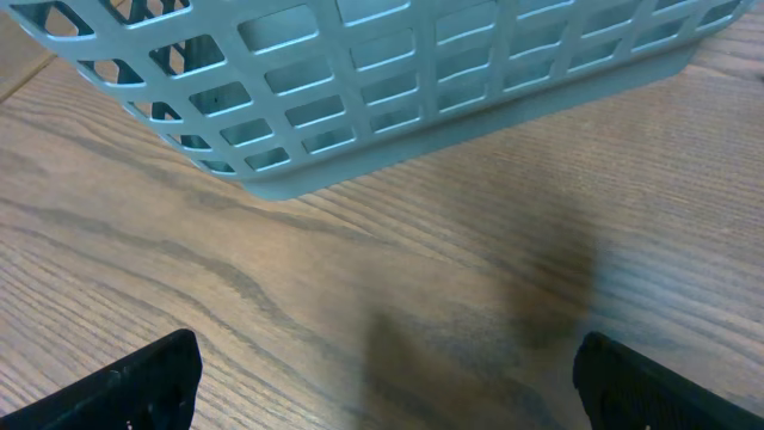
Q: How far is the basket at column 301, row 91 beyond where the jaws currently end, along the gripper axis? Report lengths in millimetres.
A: Roughly 98mm.
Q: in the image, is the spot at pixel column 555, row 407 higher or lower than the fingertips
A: Lower.
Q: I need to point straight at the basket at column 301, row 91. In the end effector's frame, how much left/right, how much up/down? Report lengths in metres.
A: Left by 0.034m, up by 0.048m.
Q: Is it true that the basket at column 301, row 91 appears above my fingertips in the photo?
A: Yes.
